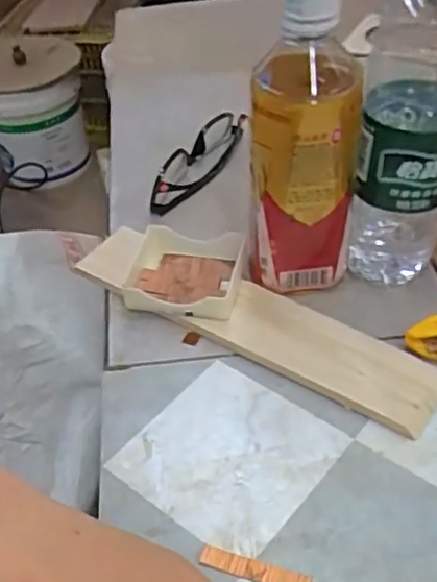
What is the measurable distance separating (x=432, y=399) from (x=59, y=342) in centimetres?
36.4

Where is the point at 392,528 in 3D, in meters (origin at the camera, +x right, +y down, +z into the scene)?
(0.093, 0.126, 0.320)

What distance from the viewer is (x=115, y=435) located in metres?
0.374

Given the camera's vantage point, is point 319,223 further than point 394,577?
Yes

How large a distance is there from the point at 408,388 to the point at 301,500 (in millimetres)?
98

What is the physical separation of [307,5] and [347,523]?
26.6 cm

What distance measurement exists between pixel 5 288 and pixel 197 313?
0.264 m

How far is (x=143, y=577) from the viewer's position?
212 millimetres

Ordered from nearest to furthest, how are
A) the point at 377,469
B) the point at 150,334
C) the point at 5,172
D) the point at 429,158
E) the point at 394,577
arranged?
the point at 394,577
the point at 377,469
the point at 429,158
the point at 150,334
the point at 5,172

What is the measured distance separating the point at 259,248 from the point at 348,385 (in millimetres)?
112

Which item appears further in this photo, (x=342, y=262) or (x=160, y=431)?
(x=342, y=262)

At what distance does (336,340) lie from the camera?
40.6cm

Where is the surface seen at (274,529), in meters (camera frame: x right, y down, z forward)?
(0.030, 0.128, 0.322)

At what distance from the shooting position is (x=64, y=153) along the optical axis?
1757 mm

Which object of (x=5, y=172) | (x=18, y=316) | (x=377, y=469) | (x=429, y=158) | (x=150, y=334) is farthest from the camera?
(x=5, y=172)

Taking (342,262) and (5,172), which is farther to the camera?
(5,172)

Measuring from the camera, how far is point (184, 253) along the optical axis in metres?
0.476

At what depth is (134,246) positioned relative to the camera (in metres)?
0.492

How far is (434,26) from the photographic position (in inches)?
15.02

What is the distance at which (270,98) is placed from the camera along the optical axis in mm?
372

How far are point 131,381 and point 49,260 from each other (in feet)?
0.998

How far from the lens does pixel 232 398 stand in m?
0.388

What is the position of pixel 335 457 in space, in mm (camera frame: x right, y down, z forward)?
(67, 97, 353)
